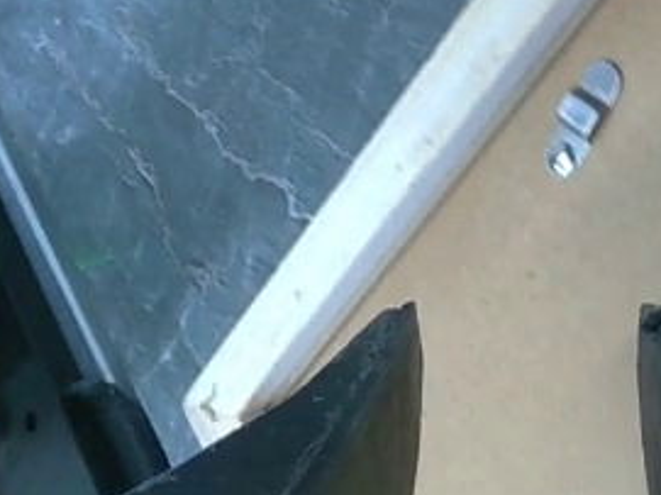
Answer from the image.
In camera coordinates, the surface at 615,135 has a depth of 7.1 in.
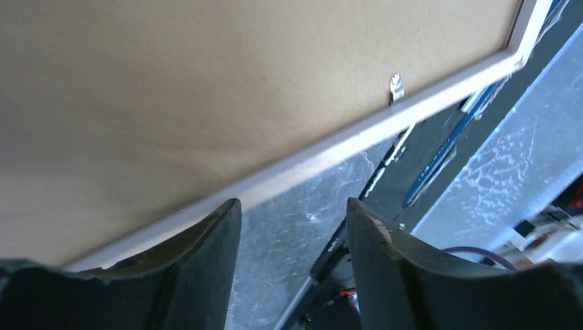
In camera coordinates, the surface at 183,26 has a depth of 4.3 in.
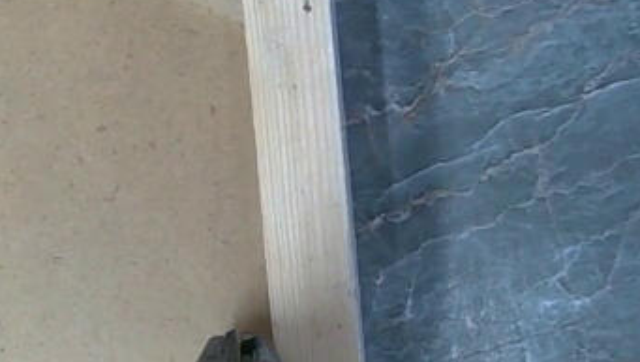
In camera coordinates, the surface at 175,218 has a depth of 6.2 in.
